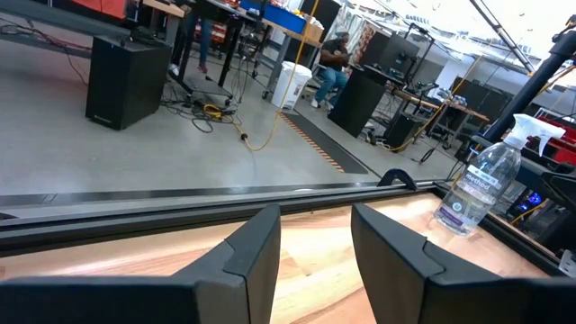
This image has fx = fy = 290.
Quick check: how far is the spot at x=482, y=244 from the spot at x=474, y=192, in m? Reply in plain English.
The distance separating the spot at x=482, y=244 and the spot at x=474, y=192 is roughly 0.116 metres.
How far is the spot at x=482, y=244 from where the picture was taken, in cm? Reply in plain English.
The distance between the lens and the spot at x=482, y=244 is 58.8 centimetres.
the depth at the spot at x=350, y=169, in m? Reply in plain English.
The distance between the lens and the spot at x=350, y=169 is 3.154 metres.
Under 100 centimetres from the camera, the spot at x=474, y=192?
Yes
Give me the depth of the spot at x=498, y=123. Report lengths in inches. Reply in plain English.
The distance from the camera to the spot at x=498, y=123 is 40.3 inches.
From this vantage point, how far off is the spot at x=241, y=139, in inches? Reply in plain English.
The distance from the camera to the spot at x=241, y=139 is 107.3 inches.
